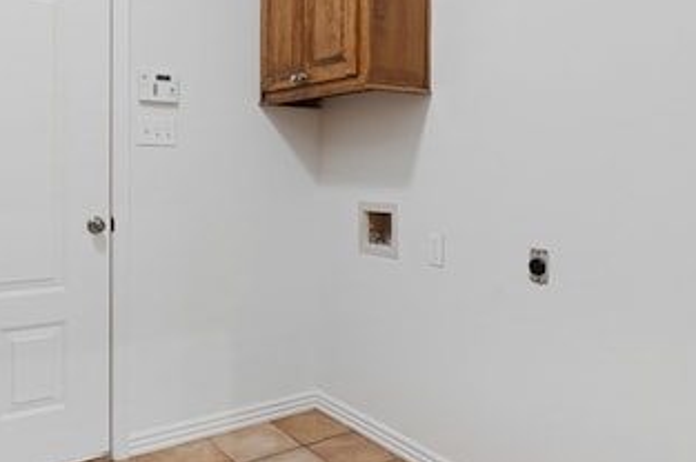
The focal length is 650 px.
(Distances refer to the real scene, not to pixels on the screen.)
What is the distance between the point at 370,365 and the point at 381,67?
1264 millimetres

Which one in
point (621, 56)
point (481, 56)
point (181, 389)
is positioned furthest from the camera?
point (181, 389)

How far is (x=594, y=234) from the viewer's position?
1850mm

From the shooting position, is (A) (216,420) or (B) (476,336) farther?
(A) (216,420)

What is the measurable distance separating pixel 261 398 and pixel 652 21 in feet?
7.12

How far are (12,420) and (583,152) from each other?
7.01 feet

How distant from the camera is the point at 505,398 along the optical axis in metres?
2.18

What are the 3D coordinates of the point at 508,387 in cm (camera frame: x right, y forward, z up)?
(52, 217, -50)

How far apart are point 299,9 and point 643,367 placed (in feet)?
5.65

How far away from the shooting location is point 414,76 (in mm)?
2289

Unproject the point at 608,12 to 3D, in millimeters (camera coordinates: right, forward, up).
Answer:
(719, 1751, 610)

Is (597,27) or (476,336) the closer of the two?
(597,27)

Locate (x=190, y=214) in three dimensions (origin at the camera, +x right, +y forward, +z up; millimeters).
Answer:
(-654, 2659, 77)

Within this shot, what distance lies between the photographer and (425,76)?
232cm

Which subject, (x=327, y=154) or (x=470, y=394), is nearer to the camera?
(x=470, y=394)

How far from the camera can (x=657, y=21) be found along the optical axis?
1.64m

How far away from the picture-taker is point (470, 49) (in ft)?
7.11

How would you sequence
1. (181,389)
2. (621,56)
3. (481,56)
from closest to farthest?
(621,56) → (481,56) → (181,389)

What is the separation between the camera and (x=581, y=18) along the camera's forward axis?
1819 mm

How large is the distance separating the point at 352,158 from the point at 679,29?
56.5 inches

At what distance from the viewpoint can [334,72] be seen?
7.51 ft

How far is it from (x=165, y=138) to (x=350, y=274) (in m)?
0.97

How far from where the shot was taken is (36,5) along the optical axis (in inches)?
87.5
